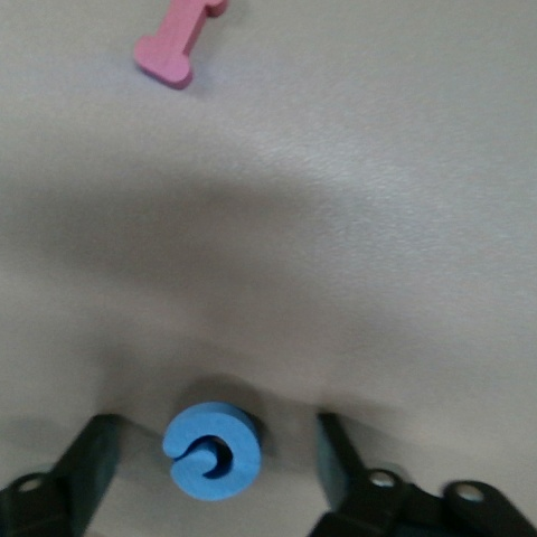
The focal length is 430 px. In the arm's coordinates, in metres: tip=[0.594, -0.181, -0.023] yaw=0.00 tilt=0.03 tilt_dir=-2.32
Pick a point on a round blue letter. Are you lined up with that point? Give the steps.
Round blue letter: at (212, 449)
Spot straight below the gripper: (215, 427)
Error right in the picture ≈ 0.001 m
Error up in the picture ≈ 0.007 m (measured in the arm's xy plane; from this camera angle, the point appears below the landing spot)
Picture right, in the arm's axes = (cos(yaw), sin(yaw)) = (cos(0.00), sin(0.00)) = (1.000, 0.000)
Picture up, in the arm's axes = (-sin(yaw), cos(yaw)) = (0.000, 1.000)
Move = error right × picture right + error up × picture up = 0.001 × (1.000, 0.000) + 0.007 × (0.000, 1.000) = (0.001, 0.007) m
New position = tip + move = (0.594, -0.181) + (0.001, 0.007) = (0.595, -0.174) m
Length of the move = √(0.001² + 0.007²) = 0.007 m
Lined up (within 0.02 m)? 0.007 < 0.02, so yes
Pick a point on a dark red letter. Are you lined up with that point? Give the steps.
Dark red letter: at (178, 43)
Spot straight below the gripper: (215, 427)
Error right in the picture ≈ -0.006 m
Error up in the picture ≈ 0.129 m
Picture right, in the arm's axes = (cos(yaw), sin(yaw)) = (cos(0.00), sin(0.00)) = (1.000, 0.000)
Picture up, in the arm's axes = (-sin(yaw), cos(yaw)) = (0.000, 1.000)
Move = error right × picture right + error up × picture up = -0.006 × (1.000, 0.000) + 0.129 × (0.000, 1.000) = (-0.006, 0.129) m
New position = tip + move = (0.594, -0.181) + (-0.006, 0.129) = (0.588, -0.052) m
Length of the move = √((-0.006)² + 0.129²) = 0.129 m
Lined up (within 0.02 m)? 0.129 ≥ 0.02, so no
